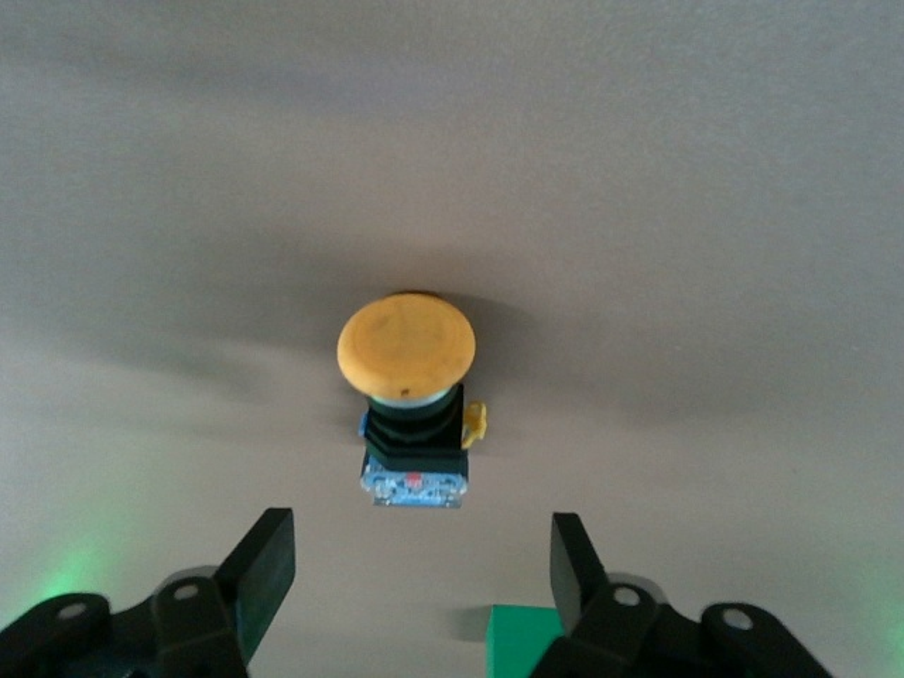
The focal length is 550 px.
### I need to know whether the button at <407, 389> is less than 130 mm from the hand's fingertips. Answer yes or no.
Yes

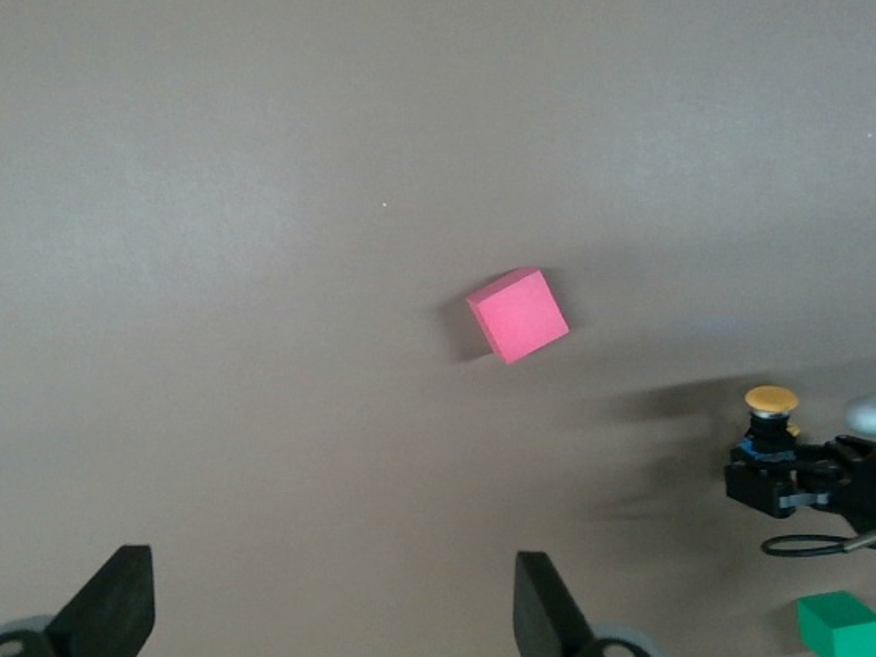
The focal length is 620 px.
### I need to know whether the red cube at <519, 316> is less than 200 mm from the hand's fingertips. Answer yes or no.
No

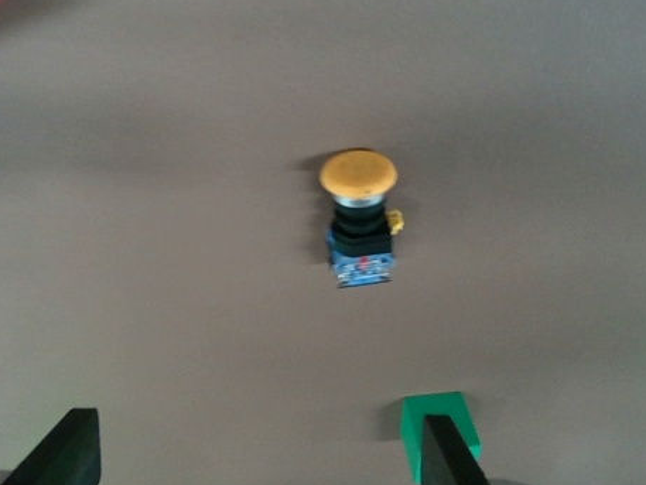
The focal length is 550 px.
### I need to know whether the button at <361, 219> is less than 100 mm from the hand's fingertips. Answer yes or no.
No

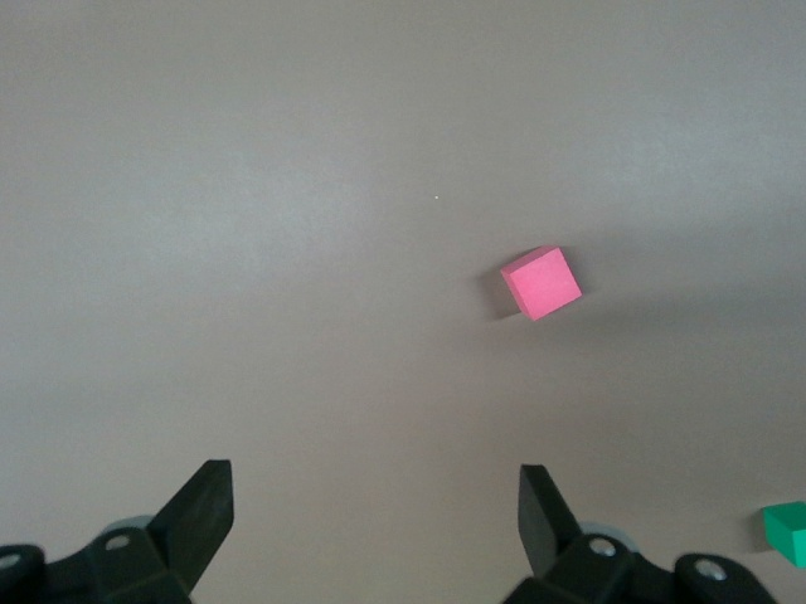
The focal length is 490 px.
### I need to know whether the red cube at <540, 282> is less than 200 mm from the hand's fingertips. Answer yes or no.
No

